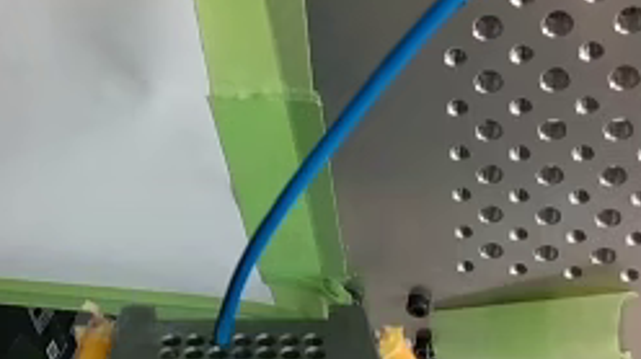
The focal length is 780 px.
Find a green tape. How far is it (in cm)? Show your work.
Pixel: (546, 342)
Opposite edges: (435, 343), (619, 343)
Span in pixels = 619 − 435 = 184 px
Actual span ≈ 7.4 cm
Depth = focal length × actual span ÷ span in pixels = 780 × 7.4 ÷ 184 = 31.4 cm
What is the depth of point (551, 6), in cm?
23.3
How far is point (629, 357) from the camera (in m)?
0.333
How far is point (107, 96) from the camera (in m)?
0.314
